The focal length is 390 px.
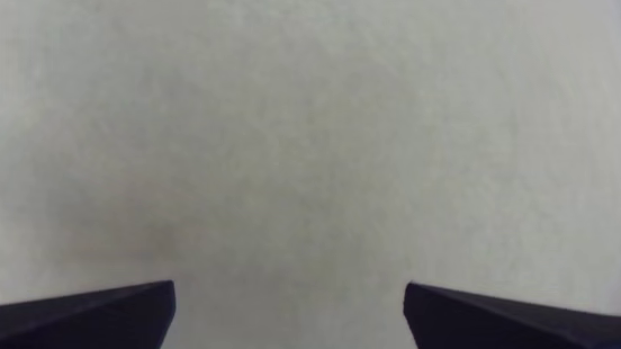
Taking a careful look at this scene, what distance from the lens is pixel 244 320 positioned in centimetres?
14.5

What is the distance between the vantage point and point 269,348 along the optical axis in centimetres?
14.8

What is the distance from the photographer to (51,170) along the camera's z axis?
12.0 centimetres

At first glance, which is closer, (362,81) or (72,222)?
(72,222)

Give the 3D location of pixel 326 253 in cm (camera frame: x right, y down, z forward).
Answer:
(0.7, 3.3, 16.1)

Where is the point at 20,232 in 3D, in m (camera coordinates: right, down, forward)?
(-0.107, 0.020, 0.113)

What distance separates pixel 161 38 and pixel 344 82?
8.2 cm

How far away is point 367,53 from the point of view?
0.178 metres

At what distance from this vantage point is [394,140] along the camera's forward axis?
0.589ft

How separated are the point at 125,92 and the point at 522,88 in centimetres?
23.2

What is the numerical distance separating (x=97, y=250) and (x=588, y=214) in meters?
0.333

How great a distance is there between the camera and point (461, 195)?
0.639 ft

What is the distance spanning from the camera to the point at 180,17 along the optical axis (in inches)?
5.69

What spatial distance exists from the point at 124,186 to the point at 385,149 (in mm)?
114

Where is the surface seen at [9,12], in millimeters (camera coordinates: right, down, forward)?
(-123, -70, 115)

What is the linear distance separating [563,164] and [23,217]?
319 mm

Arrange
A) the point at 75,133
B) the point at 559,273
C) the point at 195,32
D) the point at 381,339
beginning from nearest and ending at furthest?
1. the point at 75,133
2. the point at 195,32
3. the point at 381,339
4. the point at 559,273

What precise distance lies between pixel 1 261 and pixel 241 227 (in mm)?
97

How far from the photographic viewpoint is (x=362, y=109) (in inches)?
6.84

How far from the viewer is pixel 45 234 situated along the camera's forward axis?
0.386ft

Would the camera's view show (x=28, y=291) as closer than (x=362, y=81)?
Yes

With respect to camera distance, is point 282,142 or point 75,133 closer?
point 75,133

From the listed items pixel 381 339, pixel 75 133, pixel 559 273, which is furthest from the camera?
pixel 559 273
